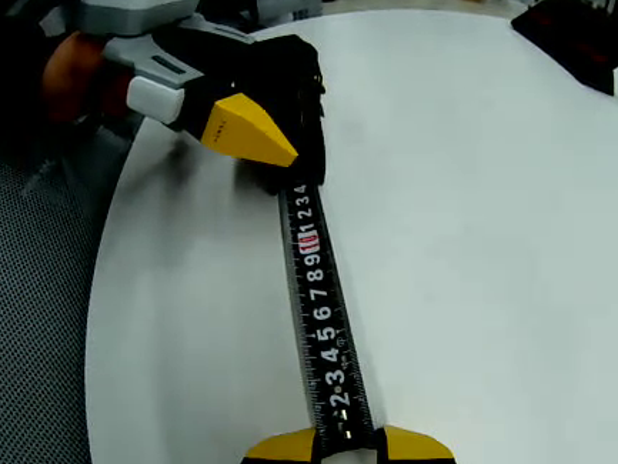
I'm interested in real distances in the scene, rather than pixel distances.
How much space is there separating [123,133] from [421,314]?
1.198 ft

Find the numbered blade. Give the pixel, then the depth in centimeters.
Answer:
[323, 323], 12.1 centimeters

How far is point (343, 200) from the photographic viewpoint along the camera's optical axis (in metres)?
0.18

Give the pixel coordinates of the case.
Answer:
[290,76]

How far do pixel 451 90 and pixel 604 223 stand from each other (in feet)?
0.54

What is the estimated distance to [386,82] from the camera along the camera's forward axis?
23.8 cm

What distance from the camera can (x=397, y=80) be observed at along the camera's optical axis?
0.779 ft

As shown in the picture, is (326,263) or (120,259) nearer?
(326,263)

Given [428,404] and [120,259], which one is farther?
[120,259]

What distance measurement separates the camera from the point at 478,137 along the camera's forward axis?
186 mm

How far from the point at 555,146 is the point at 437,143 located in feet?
0.34

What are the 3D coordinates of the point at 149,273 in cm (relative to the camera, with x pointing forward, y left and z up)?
(18.2, 10.8, -2.4)

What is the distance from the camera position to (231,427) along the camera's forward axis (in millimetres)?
122

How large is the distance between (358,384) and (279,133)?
12.6cm

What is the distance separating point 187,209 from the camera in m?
0.20

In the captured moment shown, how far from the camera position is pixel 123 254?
197mm

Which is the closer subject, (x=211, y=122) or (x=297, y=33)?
(x=211, y=122)

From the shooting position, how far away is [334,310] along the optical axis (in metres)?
0.12

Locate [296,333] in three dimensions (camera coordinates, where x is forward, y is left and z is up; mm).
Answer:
(141, 7, -49)
